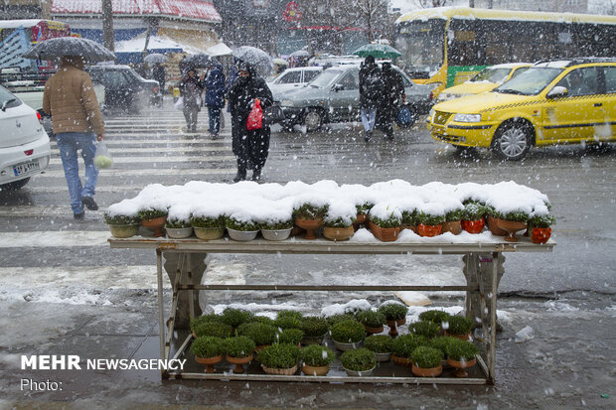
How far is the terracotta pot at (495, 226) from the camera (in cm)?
340.6
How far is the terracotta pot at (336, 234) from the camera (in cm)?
333.0
